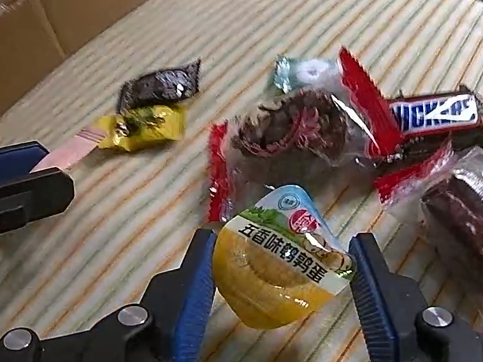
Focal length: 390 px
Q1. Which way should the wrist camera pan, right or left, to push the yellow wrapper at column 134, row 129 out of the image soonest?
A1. Right

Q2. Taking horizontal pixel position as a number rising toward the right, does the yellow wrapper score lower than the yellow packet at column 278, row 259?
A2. Yes

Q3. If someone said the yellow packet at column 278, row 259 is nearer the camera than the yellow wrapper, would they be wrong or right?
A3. Right

